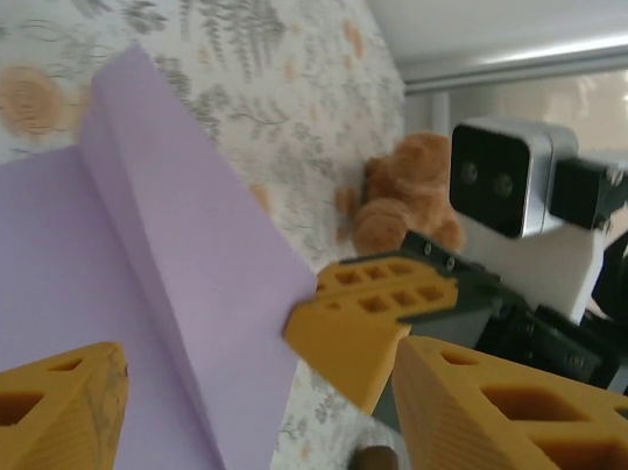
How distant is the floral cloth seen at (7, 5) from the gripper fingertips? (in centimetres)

16.4 cm in a straight line.

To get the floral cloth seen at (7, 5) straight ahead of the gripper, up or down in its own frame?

Shift up.

